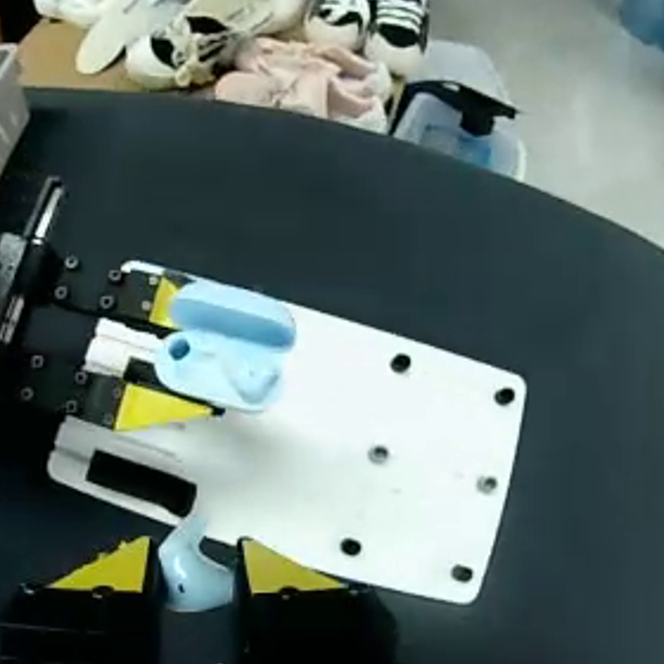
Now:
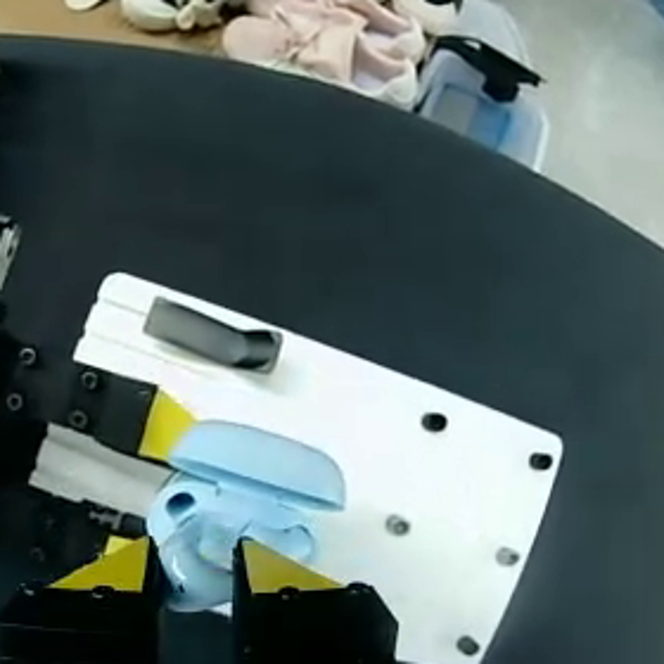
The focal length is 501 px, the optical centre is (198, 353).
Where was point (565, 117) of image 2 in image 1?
[544, 147]
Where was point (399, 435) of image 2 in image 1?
[371, 375]
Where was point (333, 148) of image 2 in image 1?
[301, 160]
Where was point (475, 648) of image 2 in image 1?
[470, 576]
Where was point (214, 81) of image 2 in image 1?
[209, 114]
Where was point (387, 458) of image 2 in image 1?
[362, 395]
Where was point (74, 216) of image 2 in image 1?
[96, 223]
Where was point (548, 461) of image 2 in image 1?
[512, 395]
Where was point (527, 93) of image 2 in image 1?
[503, 126]
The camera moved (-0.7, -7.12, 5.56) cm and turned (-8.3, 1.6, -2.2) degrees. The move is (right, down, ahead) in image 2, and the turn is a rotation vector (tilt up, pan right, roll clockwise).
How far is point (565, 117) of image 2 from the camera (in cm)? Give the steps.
Same point in image 1: (544, 147)
Lens distortion: too large to triangulate
Depth by eye ≈ 107.8 cm
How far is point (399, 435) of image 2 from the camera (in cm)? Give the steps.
Same point in image 1: (371, 375)
Lens distortion: too large to triangulate
Depth by eye ≈ 25.6 cm
